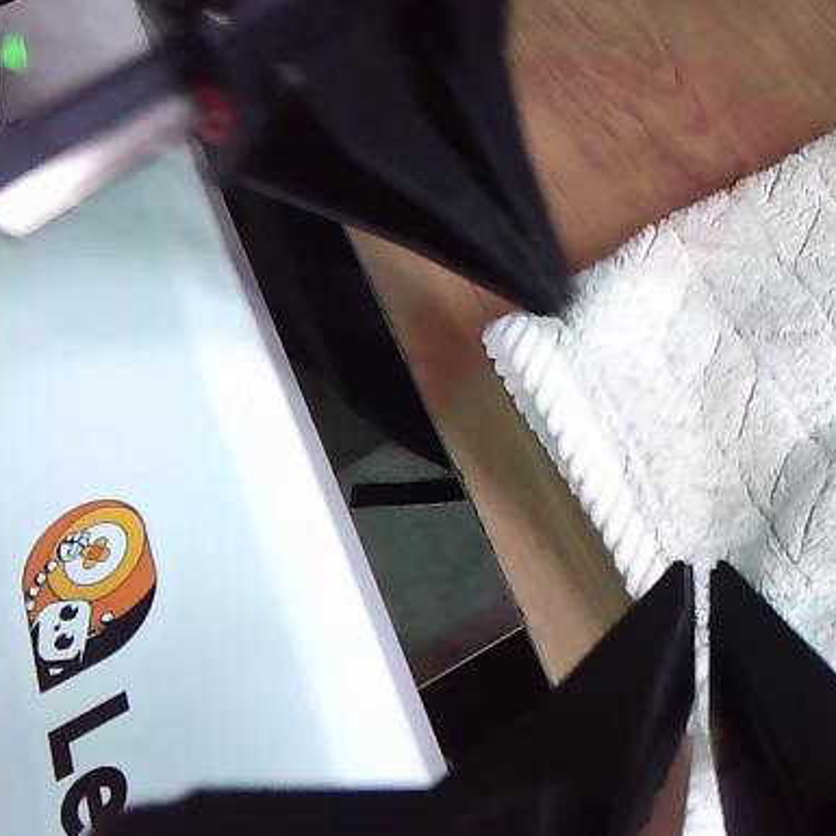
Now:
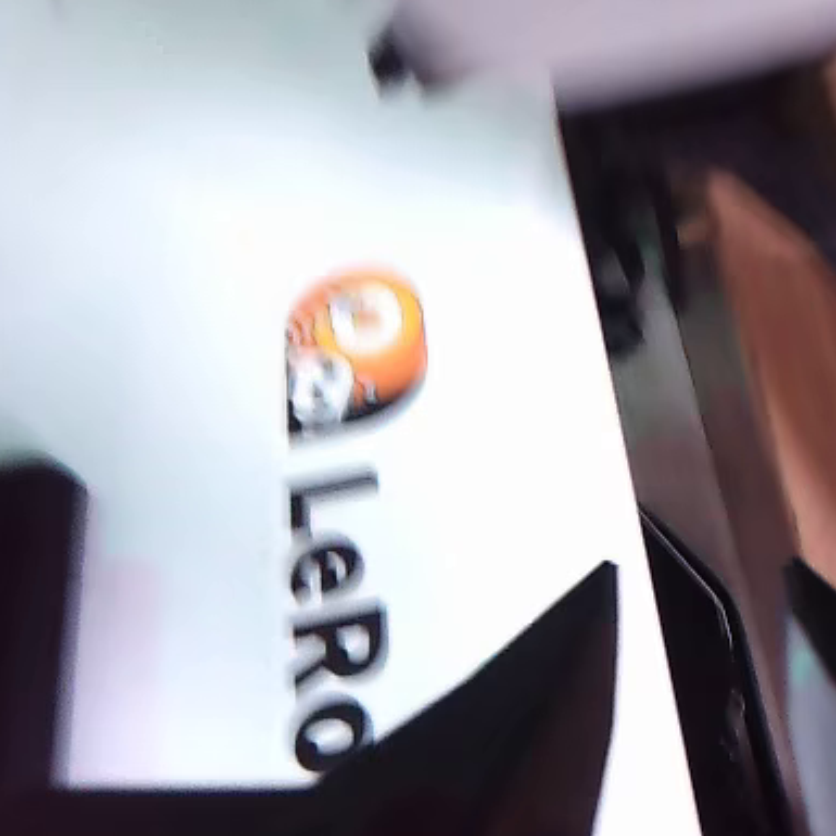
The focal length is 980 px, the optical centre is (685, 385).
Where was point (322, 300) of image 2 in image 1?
[53, 550]
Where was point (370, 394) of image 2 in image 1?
[107, 616]
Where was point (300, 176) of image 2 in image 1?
[17, 440]
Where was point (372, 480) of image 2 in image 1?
[122, 699]
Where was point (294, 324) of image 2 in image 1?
[30, 582]
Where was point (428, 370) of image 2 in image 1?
[158, 579]
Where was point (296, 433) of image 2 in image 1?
[46, 679]
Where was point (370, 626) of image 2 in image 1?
out of view
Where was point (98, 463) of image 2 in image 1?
out of view
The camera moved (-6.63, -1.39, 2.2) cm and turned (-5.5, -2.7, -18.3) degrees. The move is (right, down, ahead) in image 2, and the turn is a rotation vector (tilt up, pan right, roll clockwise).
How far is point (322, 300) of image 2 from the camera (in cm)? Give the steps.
Match in image 1: (53, 550)
Lens distortion: small
Corrected for the turn = (53, 550) rotated by (5.5, 2.7, 18.3) degrees = (113, 260)
Disparity in x = 113 − 322 = -209 px
Pixels from centre = 113 − 685 = -572 px
Depth = (focal length × move right − pixels from centre × move ahead) ÷ disparity = (980 × (-6.63) − (-572) × 2.2) ÷ (-209) = (-6497.4 − (-1258.4)) ÷ (-209) = -5239 ÷ (-209) = 25.1 cm
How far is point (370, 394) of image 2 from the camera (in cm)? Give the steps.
Match in image 1: (107, 616)
Lens distortion: small
Corrected for the turn = (107, 616) rotated by (5.5, 2.7, 18.3) degrees = (145, 338)
Disparity in x = 145 − 370 = -225 px
Pixels from centre = 145 − 685 = -540 px
Depth = (focal length × move right − pixels from centre × move ahead) ÷ disparity = (980 × (-6.63) − (-540) × 2.2) ÷ (-225) = (-6497.4 − (-1188)) ÷ (-225) = -5309.4 ÷ (-225) = 23.6 cm
